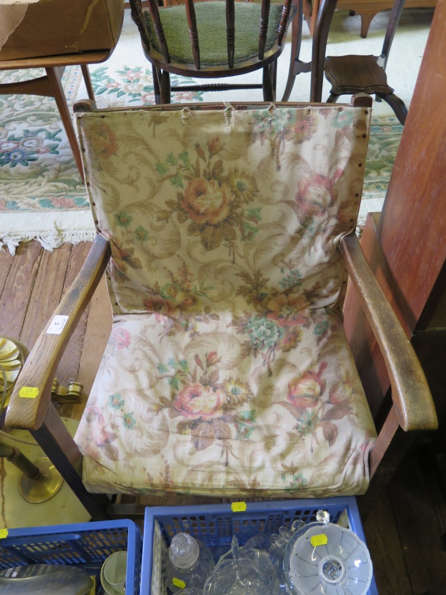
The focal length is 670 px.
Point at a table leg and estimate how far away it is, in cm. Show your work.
Position in the image: (64, 115)
Edges: (50, 66), (83, 180)
Span in the image = sqrt((83 - 50)**2 + (180 - 66)**2) = 119 px
Real span ~ 33.5 cm
Distance = focal length * real span / span in the image = 670 * 33.5 / 119 = 188.6 cm
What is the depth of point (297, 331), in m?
1.26
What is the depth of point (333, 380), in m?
1.18
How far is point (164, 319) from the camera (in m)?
1.29
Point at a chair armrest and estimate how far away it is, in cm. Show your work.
Position in the image: (391, 344)
Edges: (348, 237), (426, 427)
Span in the image = sqrt((426 - 348)**2 + (427 - 237)**2) = 205 px
Real span ~ 30.7 cm
Distance = focal length * real span / span in the image = 670 * 30.7 / 205 = 100.3 cm
